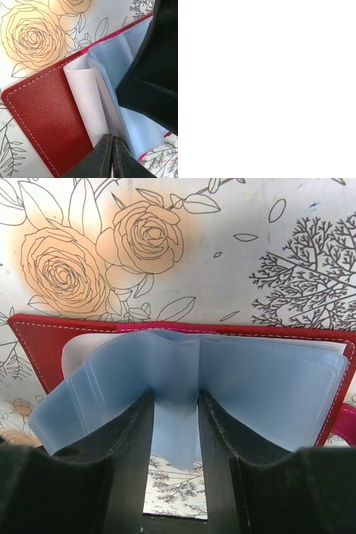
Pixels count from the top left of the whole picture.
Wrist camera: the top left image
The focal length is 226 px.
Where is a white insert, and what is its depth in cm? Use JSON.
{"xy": [81, 97], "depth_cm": 14.8}
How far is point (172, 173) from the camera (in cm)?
22.8
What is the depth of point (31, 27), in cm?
13.8
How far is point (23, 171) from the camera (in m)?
0.146
